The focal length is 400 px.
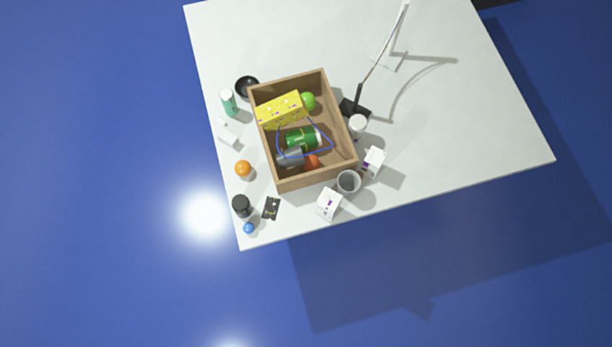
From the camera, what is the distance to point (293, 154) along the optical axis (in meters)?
1.400

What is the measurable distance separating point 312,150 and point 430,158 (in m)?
0.453

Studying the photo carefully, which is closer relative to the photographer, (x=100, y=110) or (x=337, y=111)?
(x=337, y=111)

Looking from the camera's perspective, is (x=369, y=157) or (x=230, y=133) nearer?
(x=369, y=157)

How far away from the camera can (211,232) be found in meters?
2.049

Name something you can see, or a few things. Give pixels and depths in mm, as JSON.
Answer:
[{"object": "box", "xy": [373, 162], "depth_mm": 1395}, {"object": "card", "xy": [270, 208], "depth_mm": 1458}, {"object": "cup", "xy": [291, 161], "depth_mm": 1405}]

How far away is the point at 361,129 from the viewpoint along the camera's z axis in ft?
4.725

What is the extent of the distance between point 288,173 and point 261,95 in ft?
1.057

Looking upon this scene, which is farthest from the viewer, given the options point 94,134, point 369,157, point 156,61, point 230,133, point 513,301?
point 156,61

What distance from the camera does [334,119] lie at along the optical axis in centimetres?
153.3

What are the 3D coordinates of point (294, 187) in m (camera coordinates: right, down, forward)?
(-0.043, 0.051, 1.451)

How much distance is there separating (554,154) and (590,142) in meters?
0.231

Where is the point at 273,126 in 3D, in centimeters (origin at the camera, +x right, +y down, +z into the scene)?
(-11.8, -16.9, 143.8)

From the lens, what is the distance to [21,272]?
6.452ft

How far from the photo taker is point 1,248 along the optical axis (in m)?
2.006

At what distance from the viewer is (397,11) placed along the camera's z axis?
1.776 meters

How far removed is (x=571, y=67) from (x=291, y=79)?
75.38 inches

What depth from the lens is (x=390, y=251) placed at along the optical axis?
202.9 cm
